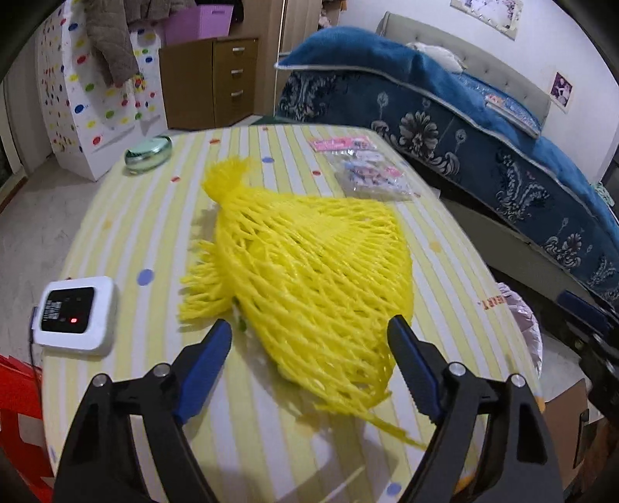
camera depth of point (301,127) (mm): 339
range to point (325,58) (mm): 334
depth reading for point (356,89) (mm): 405
